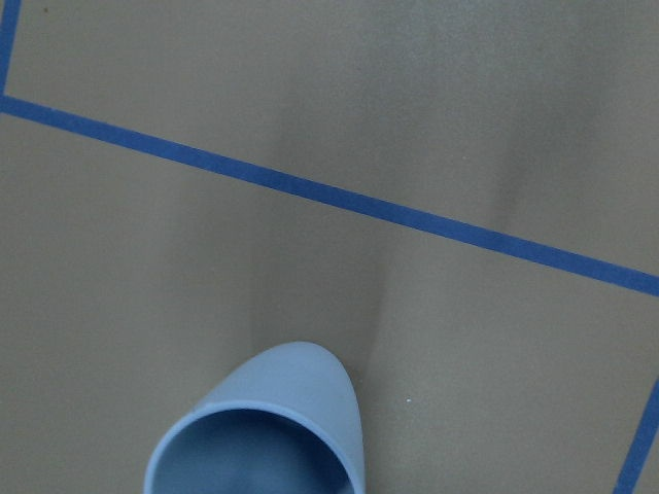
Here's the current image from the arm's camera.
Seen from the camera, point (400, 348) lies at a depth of 26.2 cm.
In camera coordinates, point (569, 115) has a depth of 24.0 cm.
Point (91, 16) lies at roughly 26.1 cm from the camera.
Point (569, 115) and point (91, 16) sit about 26.1 cm from each other.
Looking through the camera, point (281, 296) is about 26.6 cm away.
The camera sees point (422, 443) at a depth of 26.6 cm.
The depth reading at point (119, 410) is 28.4 cm.
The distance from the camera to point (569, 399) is 25.5 cm.
